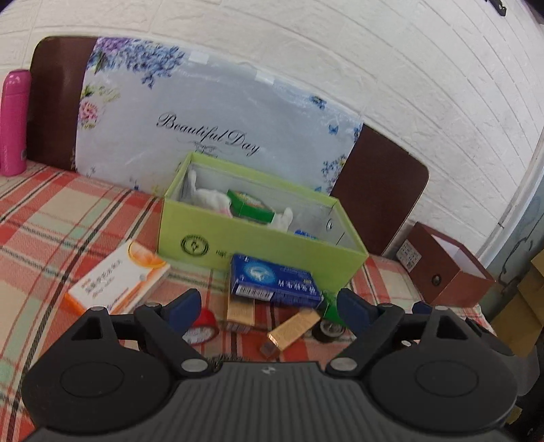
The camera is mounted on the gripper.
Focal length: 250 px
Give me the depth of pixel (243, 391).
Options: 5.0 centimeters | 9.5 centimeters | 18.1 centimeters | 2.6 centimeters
5.0 centimeters
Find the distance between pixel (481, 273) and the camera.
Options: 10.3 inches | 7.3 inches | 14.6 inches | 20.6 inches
20.6 inches
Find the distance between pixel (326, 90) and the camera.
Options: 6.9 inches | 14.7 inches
14.7 inches
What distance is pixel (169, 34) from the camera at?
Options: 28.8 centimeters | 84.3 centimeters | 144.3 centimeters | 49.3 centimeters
28.8 centimeters
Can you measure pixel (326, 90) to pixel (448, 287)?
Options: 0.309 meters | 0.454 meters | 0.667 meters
0.454 meters
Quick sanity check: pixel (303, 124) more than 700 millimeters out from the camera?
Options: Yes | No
No
